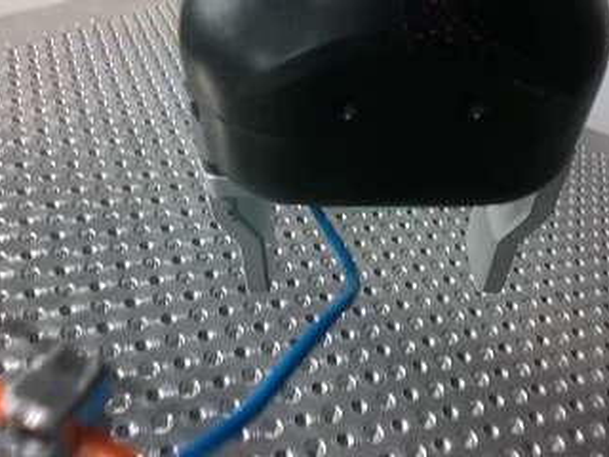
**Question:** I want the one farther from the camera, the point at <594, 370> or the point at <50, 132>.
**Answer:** point at <50, 132>

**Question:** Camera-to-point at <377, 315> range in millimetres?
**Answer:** 312

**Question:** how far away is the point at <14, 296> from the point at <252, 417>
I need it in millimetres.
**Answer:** 126

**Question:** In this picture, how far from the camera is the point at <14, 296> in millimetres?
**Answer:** 274

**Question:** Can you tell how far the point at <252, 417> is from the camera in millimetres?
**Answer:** 245

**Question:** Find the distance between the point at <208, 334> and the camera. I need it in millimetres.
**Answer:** 280

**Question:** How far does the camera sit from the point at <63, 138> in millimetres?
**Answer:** 390

